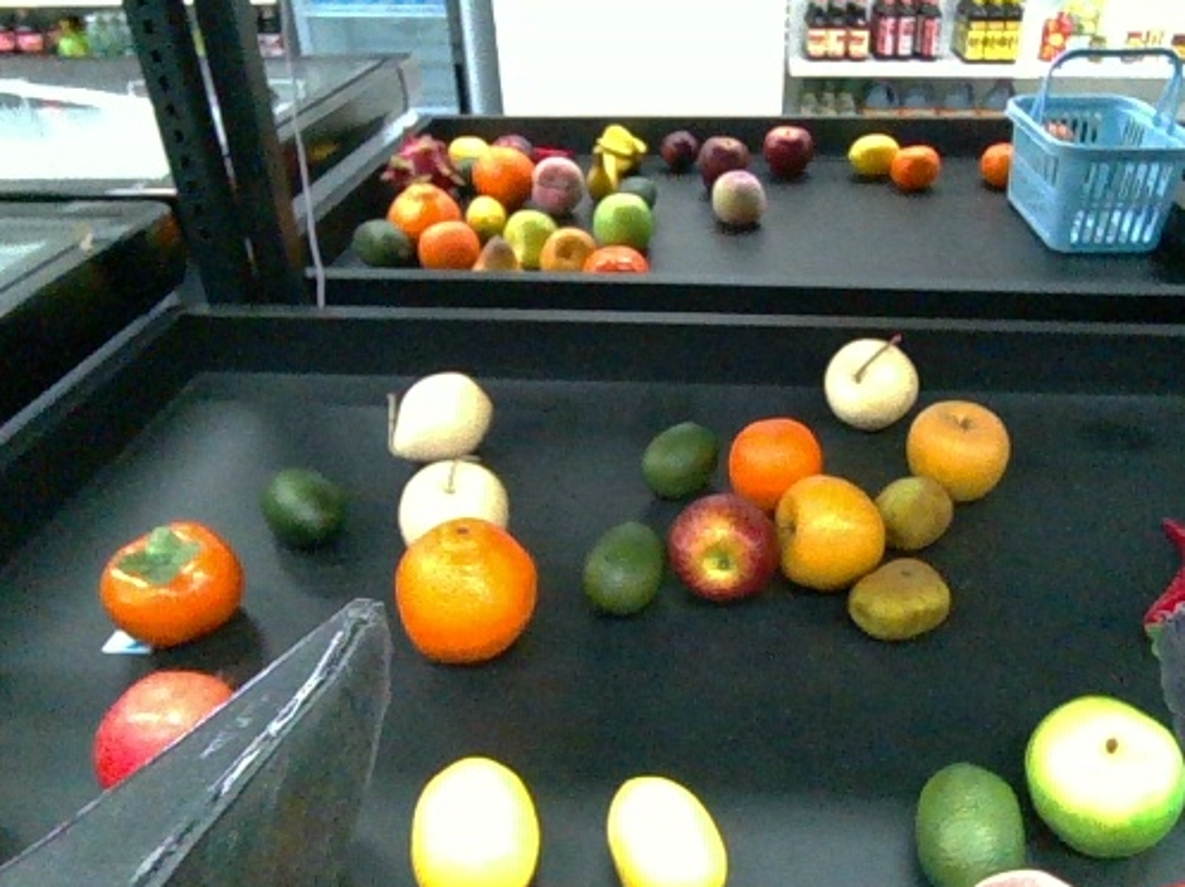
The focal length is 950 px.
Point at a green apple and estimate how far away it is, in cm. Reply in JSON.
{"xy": [1102, 773], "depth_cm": 50.5}
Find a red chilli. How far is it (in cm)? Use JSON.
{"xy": [1183, 571], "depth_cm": 71.2}
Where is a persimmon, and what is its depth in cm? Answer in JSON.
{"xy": [172, 585], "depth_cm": 64.4}
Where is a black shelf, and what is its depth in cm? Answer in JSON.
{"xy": [737, 716], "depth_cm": 61.6}
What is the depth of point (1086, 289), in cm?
104.8
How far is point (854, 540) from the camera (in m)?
0.697
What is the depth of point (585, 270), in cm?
122.8
